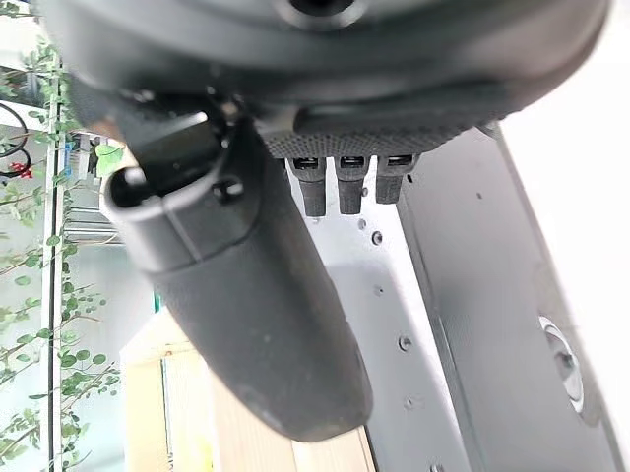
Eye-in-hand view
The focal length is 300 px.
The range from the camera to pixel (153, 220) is 54 millimetres.
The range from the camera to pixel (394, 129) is 67 millimetres.
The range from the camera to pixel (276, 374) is 76 millimetres.
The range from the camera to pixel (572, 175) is 472 millimetres.
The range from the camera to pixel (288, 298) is 69 millimetres.
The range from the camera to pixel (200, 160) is 56 millimetres.
